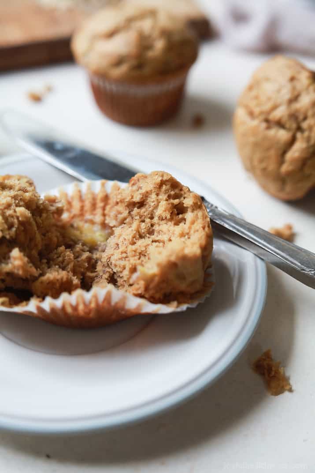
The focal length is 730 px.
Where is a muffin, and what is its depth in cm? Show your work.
Pixel: (135, 61)
Edges: (108, 6), (165, 118)
Apparent size = sqrt((165 - 108)^2 + (118 - 6)^2) = 126 px
Actual size: about 7.0 cm
Depth = focal length * actual size / apparent size = 730 * 7.0 / 126 = 40.6 cm
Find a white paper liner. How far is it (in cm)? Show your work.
Pixel: (138, 88)
Edges: (93, 83), (183, 83)
Apparent size = 183 - 93 = 90 px
Actual size: about 5.1 cm
Depth = focal length * actual size / apparent size = 730 * 5.1 / 90 = 41.4 cm
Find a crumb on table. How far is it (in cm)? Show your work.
Pixel: (272, 374)
Edges: (260, 355), (283, 392)
Apparent size = sqrt((283 - 260)^2 + (392 - 355)^2) = 44 px
Actual size: about 1.8 cm
Depth = focal length * actual size / apparent size = 730 * 1.8 / 44 = 29.9 cm
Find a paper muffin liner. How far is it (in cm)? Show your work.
Pixel: (139, 99)
Edges: (96, 100), (182, 96)
Apparent size = sqrt((182 - 96)^2 + (100 - 96)^2) = 86 px
Actual size: about 5.0 cm
Depth = focal length * actual size / apparent size = 730 * 5.0 / 86 = 42.4 cm
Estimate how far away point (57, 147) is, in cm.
35.7
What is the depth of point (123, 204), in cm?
30.6
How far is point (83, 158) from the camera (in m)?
0.351
